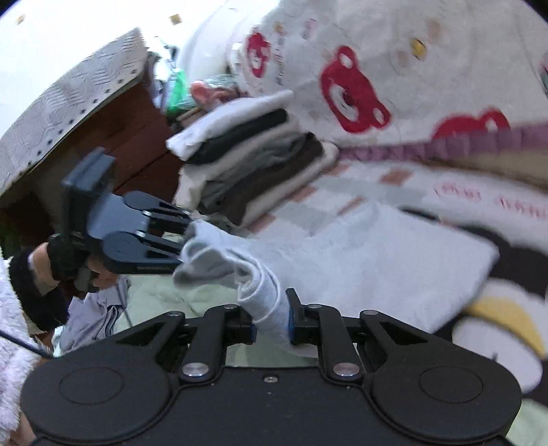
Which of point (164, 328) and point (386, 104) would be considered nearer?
point (164, 328)

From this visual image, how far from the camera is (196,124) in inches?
23.50

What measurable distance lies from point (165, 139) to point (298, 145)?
49.7 centimetres

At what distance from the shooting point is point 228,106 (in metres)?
0.63

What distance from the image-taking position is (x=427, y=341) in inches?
2.56

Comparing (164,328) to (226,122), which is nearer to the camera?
(164,328)

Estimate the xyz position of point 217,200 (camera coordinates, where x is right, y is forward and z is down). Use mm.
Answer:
(-120, 587, -91)

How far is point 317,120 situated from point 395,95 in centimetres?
33.4

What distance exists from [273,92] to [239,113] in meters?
0.41

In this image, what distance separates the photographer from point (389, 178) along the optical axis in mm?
503

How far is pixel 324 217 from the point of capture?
505 mm

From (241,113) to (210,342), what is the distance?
0.58 meters

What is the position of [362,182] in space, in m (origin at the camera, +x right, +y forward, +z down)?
(0.214, 0.545, -0.131)

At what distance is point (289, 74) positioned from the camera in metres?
0.71

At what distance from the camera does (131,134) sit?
29.57 inches

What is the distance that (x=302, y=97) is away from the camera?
73.9 centimetres

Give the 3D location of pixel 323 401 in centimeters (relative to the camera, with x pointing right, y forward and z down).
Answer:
(1.2, 4.7, 3.6)

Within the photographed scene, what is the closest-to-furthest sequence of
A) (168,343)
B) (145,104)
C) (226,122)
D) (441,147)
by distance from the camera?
(168,343) < (441,147) < (226,122) < (145,104)

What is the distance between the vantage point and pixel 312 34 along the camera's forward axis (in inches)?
20.59

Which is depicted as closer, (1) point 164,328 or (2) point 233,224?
(1) point 164,328

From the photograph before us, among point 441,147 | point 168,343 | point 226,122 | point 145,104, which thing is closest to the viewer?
point 168,343

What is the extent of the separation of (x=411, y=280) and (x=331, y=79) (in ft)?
1.87

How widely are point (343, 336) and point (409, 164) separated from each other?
568mm
